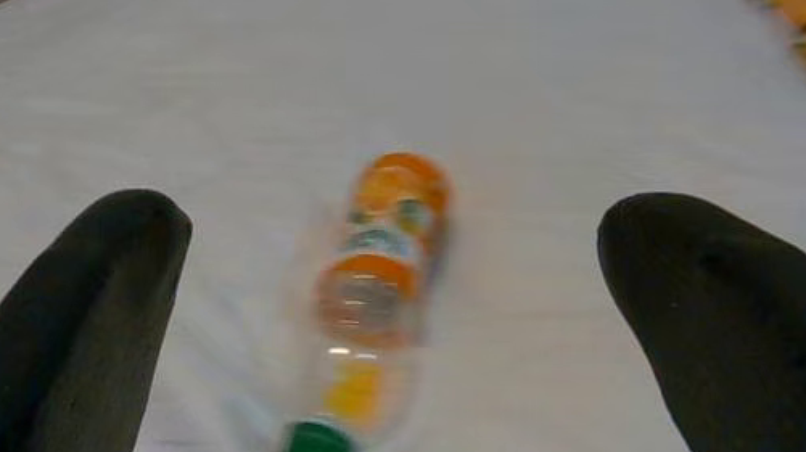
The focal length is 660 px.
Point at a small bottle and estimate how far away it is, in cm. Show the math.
Position in the image: (369, 304)
Edges: (312, 317), (416, 339)
Span in the image = √((416 − 312)² + (339 − 317)²) = 106 px
True span ≈ 5.3 cm
Depth = focal length × true span / span in the image = 660 × 5.3 / 106 = 33.0 cm
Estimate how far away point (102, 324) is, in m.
0.07
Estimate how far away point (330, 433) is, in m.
0.27
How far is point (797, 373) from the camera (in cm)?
6.4
